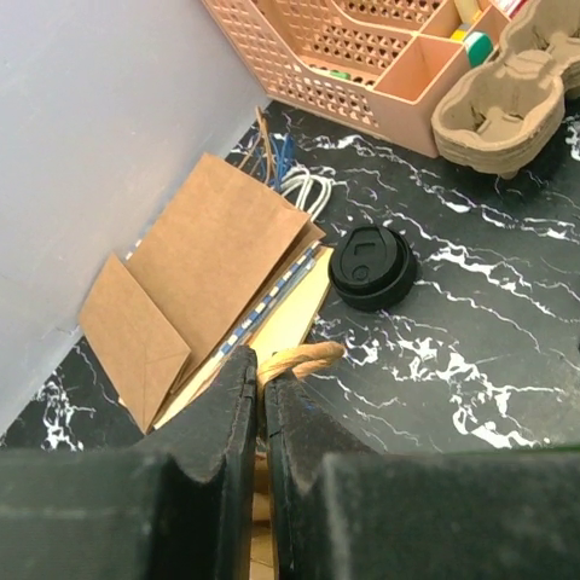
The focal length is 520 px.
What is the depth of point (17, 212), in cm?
64.5
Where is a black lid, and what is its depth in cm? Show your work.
Pixel: (372, 268)
Edges: (343, 298), (403, 238)
Apparent size = sqrt((403 - 343)^2 + (298 - 238)^2) = 85 px
Actual size ≈ 8.6 cm
Depth = focal length * actual size / apparent size = 520 * 8.6 / 85 = 52.6 cm
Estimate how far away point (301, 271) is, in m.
0.591
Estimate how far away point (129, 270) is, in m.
0.743
